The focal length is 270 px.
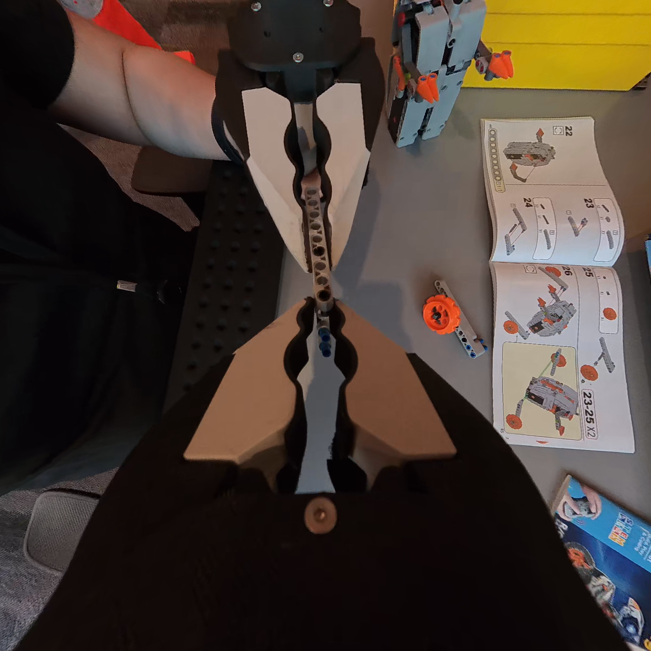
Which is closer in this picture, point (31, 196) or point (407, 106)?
point (31, 196)

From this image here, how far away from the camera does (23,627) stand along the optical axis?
0.911 metres

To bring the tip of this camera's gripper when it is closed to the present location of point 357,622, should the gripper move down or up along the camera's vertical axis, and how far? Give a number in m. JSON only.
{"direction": "down", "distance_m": 0.056}

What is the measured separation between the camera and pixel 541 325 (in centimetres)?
27.7

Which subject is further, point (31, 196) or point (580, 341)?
point (580, 341)

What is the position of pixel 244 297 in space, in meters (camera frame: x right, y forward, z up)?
(-0.084, 0.283, 0.029)

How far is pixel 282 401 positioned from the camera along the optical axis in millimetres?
78

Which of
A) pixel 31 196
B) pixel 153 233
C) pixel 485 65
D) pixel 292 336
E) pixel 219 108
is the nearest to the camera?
pixel 292 336

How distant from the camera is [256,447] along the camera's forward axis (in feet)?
0.216

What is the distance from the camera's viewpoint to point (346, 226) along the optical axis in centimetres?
13.9

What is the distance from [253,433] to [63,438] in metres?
0.295

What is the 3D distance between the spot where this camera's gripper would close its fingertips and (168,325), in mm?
218

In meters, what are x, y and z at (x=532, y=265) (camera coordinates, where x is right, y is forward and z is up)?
(0.219, 0.290, 0.063)

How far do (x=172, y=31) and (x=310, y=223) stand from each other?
6.387 feet

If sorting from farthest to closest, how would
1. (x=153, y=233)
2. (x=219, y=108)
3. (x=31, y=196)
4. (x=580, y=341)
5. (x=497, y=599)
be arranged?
(x=153, y=233) → (x=580, y=341) → (x=31, y=196) → (x=219, y=108) → (x=497, y=599)

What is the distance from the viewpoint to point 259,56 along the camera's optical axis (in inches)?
5.74

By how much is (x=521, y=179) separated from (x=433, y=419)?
1.159 ft

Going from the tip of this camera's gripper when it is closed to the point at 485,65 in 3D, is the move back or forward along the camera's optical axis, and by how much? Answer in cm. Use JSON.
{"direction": "forward", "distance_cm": 8.3}

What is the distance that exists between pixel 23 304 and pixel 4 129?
0.429ft

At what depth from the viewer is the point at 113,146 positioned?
47.01 inches

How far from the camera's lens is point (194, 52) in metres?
1.284

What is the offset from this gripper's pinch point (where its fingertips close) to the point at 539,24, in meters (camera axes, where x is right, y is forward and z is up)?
(0.211, 0.114, 0.281)

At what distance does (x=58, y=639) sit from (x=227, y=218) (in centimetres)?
31.6

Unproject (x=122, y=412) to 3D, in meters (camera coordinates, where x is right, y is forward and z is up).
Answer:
(-0.206, 0.278, -0.088)

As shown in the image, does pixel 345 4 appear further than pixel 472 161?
No

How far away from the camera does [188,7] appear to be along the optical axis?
133.7cm

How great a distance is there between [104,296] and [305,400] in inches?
8.34
